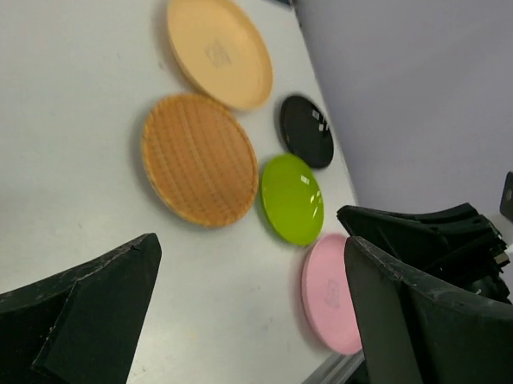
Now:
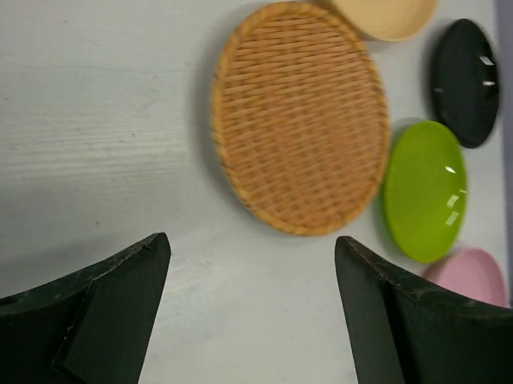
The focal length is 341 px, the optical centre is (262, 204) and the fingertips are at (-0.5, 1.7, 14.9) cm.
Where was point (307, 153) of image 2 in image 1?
[206, 178]
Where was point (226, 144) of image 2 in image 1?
[154, 173]
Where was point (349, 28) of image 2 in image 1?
[219, 105]
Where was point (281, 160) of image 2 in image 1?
[189, 182]
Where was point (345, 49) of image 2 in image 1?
[219, 117]
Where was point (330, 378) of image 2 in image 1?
[250, 330]
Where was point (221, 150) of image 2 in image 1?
[151, 177]
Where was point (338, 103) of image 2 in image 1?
[221, 148]
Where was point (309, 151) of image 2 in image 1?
[207, 177]
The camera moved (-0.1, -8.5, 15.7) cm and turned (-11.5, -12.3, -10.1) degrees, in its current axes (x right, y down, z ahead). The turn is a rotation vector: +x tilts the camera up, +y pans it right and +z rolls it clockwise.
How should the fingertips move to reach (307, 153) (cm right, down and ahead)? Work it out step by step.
In image 1: (206, 178)
Lens distortion: small
Corrected for the turn = (206, 178) rotated by (11.5, 12.3, 10.1) degrees = (291, 105)
Parallax in y = 105 − 153 = -48 px
Pixels from centre = 105 − 204 = -99 px
Depth = (focal length × move down − pixels from centre × move ahead) ÷ parallax = (341 × (-8.5) − (-99) × 15.7) ÷ (-48) = (-2898.5 − (-1554.3)) ÷ (-48) = -1344.2 ÷ (-48) = 28.0 cm
Right of the camera = (x − centre x) × depth ÷ focal length = (307 − 262) × 28.0 ÷ 341 = 3.7 cm
Down from the camera = (y − centre y) × depth ÷ focal length = (153 − 204) × 28.0 ÷ 341 = -4.2 cm
Offset = (right, down, depth) − fingertips = (3.7, -4.2, 28.0) − (-0.5, 1.7, 14.9) = (4.2, -5.9, 13.1) cm
Between the fingers? no
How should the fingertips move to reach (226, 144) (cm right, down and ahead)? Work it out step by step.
In image 1: (154, 173)
Lens distortion: small
Corrected for the turn = (154, 173) rotated by (11.5, 12.3, 10.1) degrees = (241, 92)
Parallax in y = 92 − 144 = -52 px
Pixels from centre = 92 − 204 = -112 px
Depth = (focal length × move down − pixels from centre × move ahead) ÷ parallax = (341 × (-8.5) − (-112) × 15.7) ÷ (-52) = (-2898.5 − (-1758.4)) ÷ (-52) = -1140.1 ÷ (-52) = 21.9 cm
Right of the camera = (x − centre x) × depth ÷ focal length = (226 − 262) × 21.9 ÷ 341 = -2.3 cm
Down from the camera = (y − centre y) × depth ÷ focal length = (144 − 204) × 21.9 ÷ 341 = -3.9 cm
Offset = (right, down, depth) − fingertips = (-2.3, -3.9, 21.9) − (-0.5, 1.7, 14.9) = (-1.8, -5.6, 7.0) cm
Between the fingers? no
